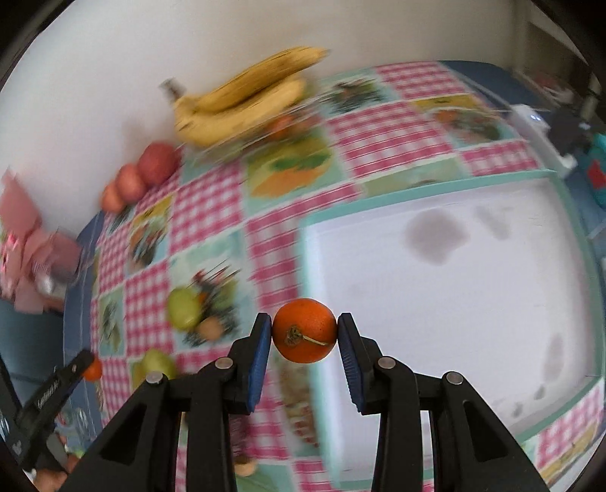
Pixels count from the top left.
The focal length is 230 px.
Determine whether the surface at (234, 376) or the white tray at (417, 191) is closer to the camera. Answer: surface at (234, 376)
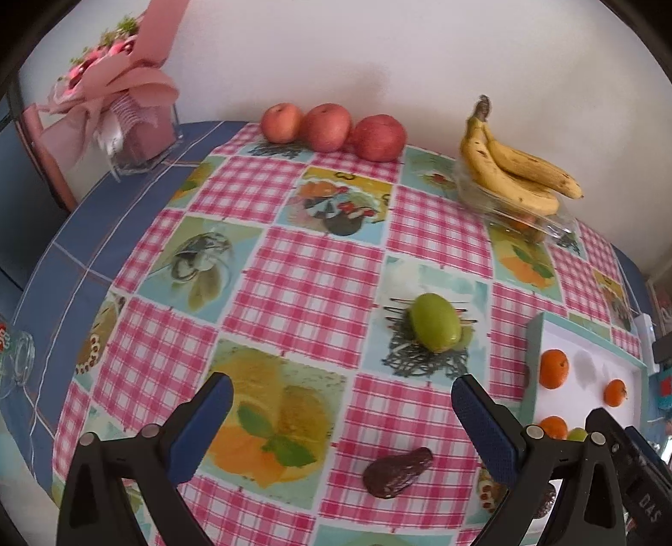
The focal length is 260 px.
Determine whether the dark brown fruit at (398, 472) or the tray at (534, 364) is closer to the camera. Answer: dark brown fruit
